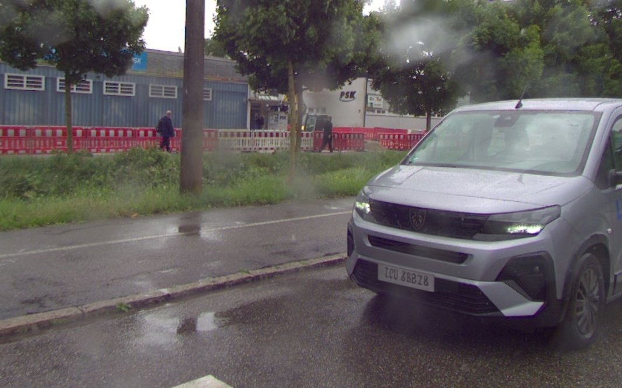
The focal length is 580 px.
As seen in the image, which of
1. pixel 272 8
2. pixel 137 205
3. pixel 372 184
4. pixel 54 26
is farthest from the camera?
pixel 54 26

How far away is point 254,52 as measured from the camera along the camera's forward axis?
11.8 metres

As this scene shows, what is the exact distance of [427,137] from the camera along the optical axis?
570cm

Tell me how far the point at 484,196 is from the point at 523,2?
36.4 m

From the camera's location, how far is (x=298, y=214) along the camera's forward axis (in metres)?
9.29

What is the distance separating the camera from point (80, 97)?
105 feet

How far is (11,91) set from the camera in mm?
28930

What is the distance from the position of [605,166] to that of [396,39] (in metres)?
23.6

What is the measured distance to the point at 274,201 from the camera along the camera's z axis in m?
10.8

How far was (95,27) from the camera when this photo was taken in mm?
14844

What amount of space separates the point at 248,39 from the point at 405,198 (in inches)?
305

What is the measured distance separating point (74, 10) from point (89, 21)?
0.47 m

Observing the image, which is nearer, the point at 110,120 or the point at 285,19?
the point at 285,19

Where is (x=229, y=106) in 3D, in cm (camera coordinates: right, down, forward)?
(-575, -596, 4038)

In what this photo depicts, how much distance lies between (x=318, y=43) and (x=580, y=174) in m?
8.19

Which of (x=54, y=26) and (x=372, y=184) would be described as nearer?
(x=372, y=184)

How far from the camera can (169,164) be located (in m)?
11.9

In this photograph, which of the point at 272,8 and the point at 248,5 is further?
the point at 248,5

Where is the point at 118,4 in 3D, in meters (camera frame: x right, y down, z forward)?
(-5.22, -4.94, 14.81)

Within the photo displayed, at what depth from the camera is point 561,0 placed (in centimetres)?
3644

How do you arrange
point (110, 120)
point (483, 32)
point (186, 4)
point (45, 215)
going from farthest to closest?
point (110, 120), point (483, 32), point (186, 4), point (45, 215)

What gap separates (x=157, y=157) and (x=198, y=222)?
9144mm

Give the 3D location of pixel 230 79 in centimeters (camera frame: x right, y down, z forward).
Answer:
(-585, -800, 4110)
